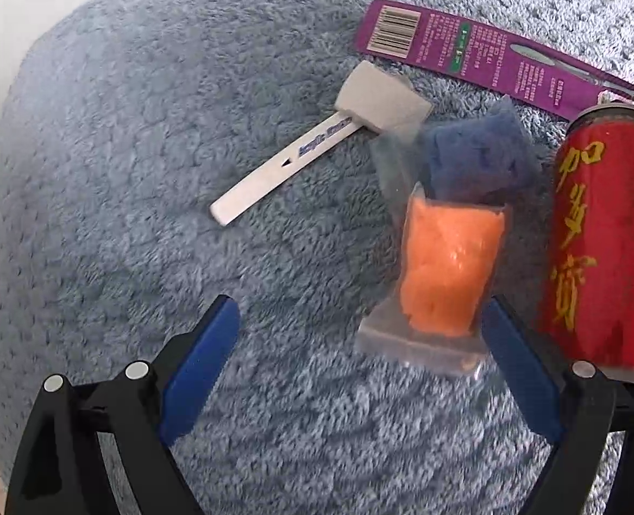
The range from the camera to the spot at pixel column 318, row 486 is 13.3 centimetres.
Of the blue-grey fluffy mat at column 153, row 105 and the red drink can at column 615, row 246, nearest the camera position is the red drink can.
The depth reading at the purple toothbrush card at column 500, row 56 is 14.8 centimetres.
